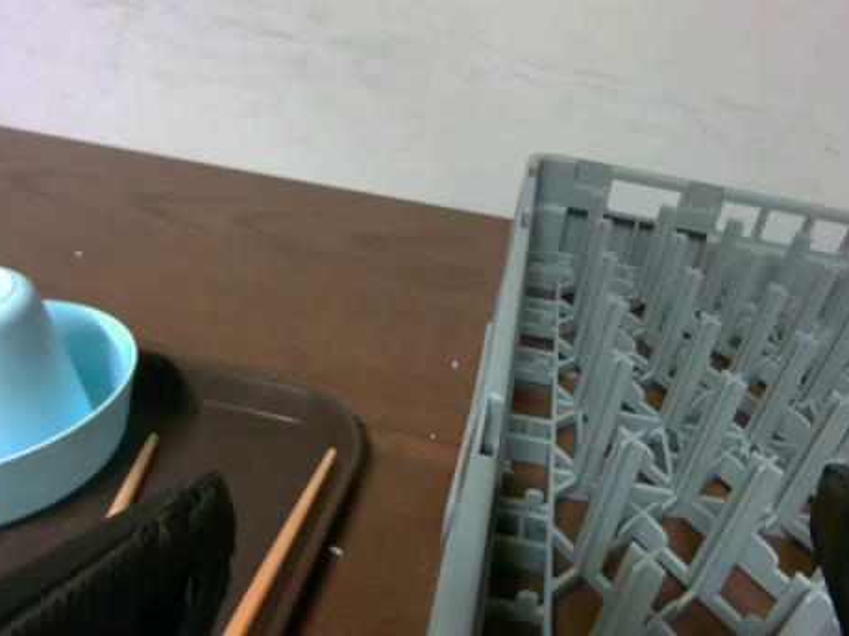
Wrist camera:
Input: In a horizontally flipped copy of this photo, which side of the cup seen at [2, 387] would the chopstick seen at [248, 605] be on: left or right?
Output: left
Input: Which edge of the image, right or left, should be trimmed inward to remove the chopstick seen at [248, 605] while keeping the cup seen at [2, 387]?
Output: right
